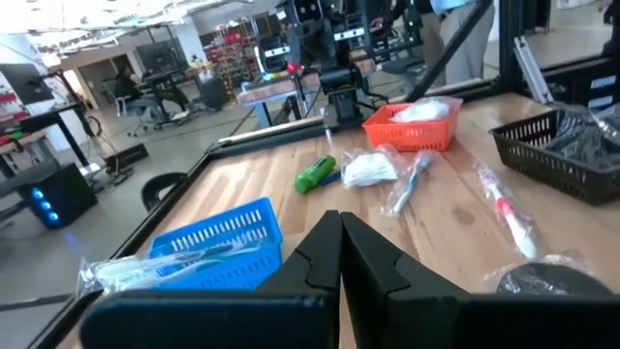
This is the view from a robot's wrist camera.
How far does pixel <518, 22> sit from pixel <326, 227>? Answer in centimeters. Leave out the unit. -> 77.0
Which one's further back, pixel <223, 99> or pixel <511, 96>? -> pixel <223, 99>
Say which is nearer to the lens: pixel <53, 229> or pixel <125, 92>. -> pixel <53, 229>
Looking at this photo, is pixel <518, 22> or pixel <326, 227> farther from where the picture was taken? -> pixel <518, 22>
please estimate depth for pixel <283, 184>
Answer in centimeters. Leave out the unit. -> 58.1
Pixel <53, 229> is how far from pixel <125, 92>? Answer in centimeters. Leave out the unit. -> 222.3
Checking: how far is pixel <511, 96> from pixel <283, 184>? Answer in centimeters. Leave out the unit. -> 53.3
